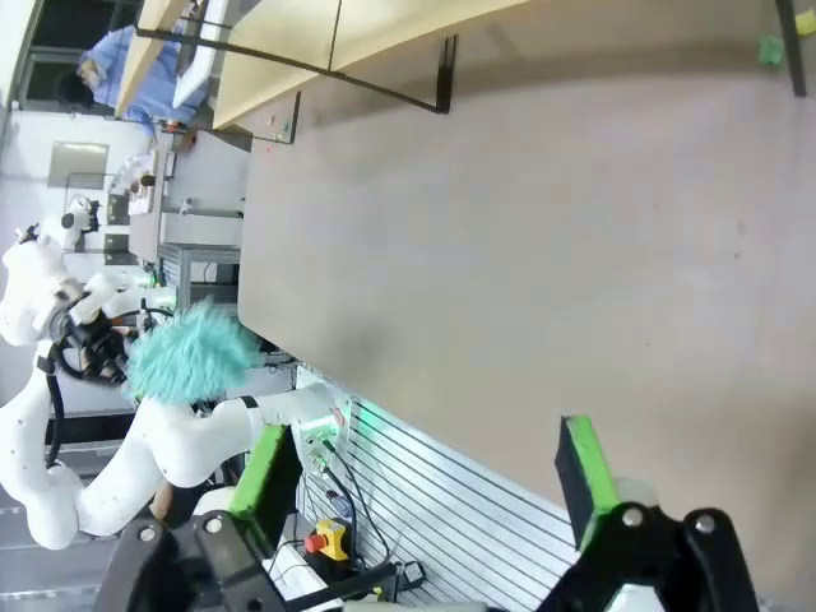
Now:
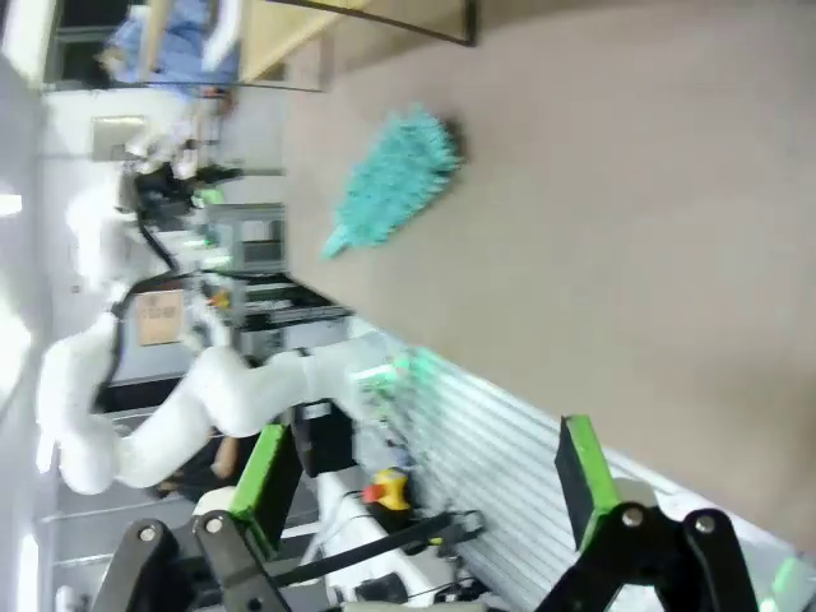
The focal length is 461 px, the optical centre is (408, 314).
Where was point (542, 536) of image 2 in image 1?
[484, 583]
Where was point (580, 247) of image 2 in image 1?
[528, 311]
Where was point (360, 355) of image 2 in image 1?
[306, 405]
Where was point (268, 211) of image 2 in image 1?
[219, 253]
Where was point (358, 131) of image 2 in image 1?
[321, 186]
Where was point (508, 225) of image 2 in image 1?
[460, 287]
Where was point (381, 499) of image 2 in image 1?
[322, 548]
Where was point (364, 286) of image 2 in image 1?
[315, 337]
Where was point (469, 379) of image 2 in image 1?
[412, 433]
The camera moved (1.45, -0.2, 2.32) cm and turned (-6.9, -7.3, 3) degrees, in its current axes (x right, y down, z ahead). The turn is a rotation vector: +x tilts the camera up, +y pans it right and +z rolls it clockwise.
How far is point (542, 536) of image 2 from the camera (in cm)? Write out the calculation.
In image 1: (484, 583)
Lens distortion: too large to triangulate
Depth by eye ~ 66.3 cm
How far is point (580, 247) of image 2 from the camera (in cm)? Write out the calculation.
In image 1: (528, 311)
Lens distortion: too large to triangulate
Depth by eye ~ 40.2 cm
